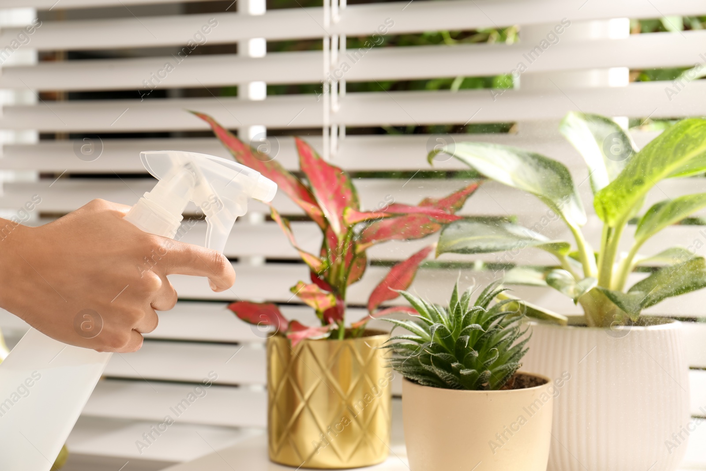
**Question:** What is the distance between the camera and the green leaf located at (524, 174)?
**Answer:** Approximately 30.0 in.

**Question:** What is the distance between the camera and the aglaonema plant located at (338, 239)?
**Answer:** Approximately 31.1 in.

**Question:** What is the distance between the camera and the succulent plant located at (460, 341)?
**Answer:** Approximately 26.8 in.

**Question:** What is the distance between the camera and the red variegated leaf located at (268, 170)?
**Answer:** Approximately 30.8 in.

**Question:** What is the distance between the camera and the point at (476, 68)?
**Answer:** Approximately 34.9 in.

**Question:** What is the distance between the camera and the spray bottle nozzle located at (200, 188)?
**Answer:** Approximately 27.2 in.

